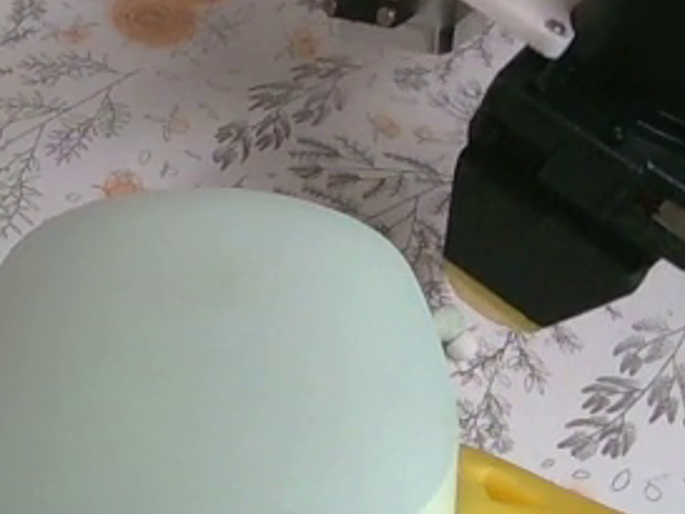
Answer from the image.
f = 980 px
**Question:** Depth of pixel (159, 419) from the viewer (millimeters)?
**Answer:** 67

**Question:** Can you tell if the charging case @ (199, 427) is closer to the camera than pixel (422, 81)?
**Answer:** Yes

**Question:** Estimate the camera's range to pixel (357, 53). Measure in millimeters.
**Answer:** 501

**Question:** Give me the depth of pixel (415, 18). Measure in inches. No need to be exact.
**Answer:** 11

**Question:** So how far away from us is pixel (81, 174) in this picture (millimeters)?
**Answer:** 407

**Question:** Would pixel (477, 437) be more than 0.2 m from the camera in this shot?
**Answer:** Yes

